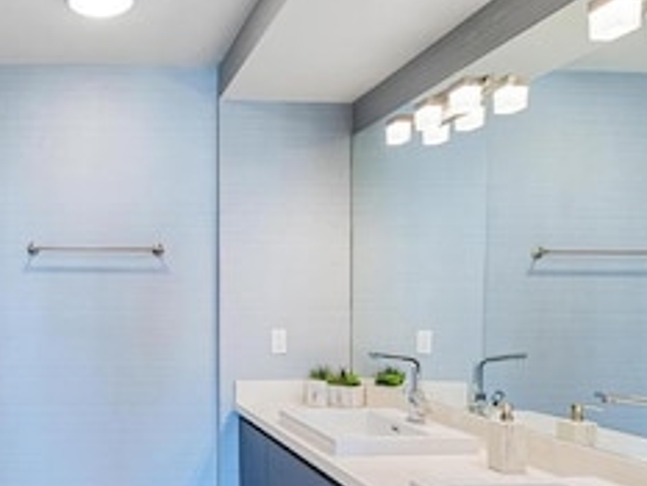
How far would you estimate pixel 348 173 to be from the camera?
13.8 ft

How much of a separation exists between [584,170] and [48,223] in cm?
236

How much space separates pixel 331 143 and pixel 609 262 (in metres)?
1.98

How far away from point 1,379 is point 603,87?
2770mm

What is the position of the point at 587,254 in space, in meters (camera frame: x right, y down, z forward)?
(0.71, 0.05, 2.54)

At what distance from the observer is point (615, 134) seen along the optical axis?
2.50 meters

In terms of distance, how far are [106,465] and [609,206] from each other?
249 cm

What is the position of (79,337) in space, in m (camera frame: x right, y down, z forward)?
(-1.21, 0.47, 3.72)

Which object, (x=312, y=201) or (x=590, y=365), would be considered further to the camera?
(x=312, y=201)

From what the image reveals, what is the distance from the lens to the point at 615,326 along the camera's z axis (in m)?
2.43

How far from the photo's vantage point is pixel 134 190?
152 inches

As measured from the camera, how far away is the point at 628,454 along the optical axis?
2400mm

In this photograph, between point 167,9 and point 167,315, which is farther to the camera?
point 167,315

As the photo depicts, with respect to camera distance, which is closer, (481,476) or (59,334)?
(481,476)

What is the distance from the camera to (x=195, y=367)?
3901 millimetres

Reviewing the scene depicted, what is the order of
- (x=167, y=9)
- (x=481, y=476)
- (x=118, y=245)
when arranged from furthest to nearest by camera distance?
(x=118, y=245)
(x=167, y=9)
(x=481, y=476)

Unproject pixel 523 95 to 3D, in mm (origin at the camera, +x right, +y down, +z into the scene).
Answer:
(597, -464, 2864)

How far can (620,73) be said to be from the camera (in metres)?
2.48

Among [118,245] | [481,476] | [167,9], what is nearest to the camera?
[481,476]

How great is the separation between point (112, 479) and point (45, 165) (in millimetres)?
1611

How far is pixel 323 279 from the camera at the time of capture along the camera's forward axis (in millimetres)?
4110

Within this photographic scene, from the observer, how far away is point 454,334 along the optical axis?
3.29m

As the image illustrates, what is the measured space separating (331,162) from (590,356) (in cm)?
197
